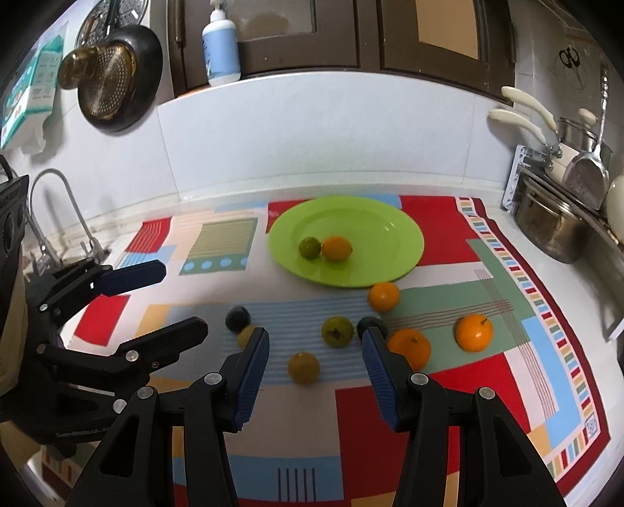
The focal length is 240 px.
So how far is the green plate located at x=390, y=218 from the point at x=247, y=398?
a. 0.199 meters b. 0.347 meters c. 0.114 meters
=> b.
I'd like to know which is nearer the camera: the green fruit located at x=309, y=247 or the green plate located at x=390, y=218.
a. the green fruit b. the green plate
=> a.
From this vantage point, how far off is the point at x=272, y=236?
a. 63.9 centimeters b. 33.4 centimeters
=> b.
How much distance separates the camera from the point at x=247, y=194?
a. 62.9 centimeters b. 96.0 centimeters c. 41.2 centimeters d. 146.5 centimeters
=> c.
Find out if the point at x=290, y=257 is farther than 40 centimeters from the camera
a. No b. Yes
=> a.
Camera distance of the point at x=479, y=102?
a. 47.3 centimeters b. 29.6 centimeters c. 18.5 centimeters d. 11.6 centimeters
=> b.
